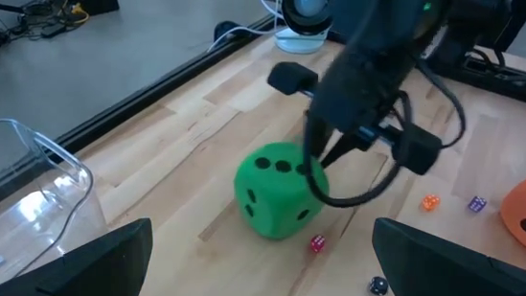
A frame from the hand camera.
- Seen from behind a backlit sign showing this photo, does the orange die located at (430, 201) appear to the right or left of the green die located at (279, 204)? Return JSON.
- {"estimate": "left"}
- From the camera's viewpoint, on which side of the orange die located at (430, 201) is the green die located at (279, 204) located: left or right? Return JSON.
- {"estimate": "left"}
